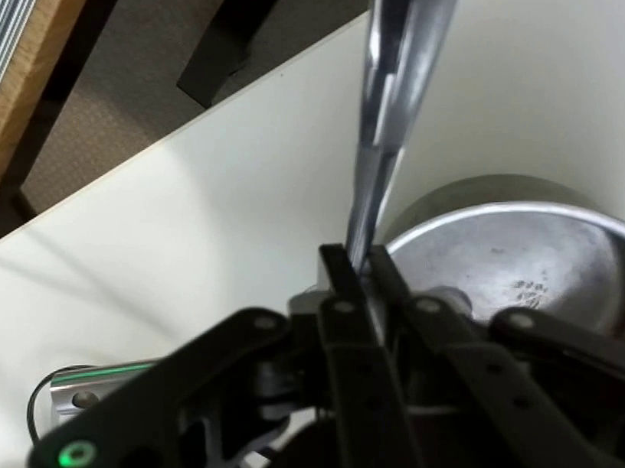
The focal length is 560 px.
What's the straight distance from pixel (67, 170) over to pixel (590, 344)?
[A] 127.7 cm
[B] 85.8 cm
A
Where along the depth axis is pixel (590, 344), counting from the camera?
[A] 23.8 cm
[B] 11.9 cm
B
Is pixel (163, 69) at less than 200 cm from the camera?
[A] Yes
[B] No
A
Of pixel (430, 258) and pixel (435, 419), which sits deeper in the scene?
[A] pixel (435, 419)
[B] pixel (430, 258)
B
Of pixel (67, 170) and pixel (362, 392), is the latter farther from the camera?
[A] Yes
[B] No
B
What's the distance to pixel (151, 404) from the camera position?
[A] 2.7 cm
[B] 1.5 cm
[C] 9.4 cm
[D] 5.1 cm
C
